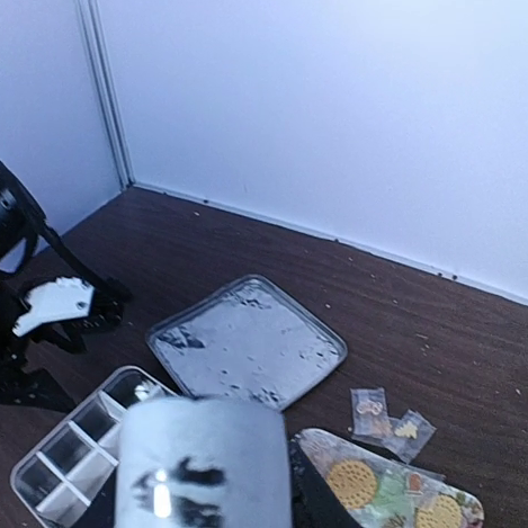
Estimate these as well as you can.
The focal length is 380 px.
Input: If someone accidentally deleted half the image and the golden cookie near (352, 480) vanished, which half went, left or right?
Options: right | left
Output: right
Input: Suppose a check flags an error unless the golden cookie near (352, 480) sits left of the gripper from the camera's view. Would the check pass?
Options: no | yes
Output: no
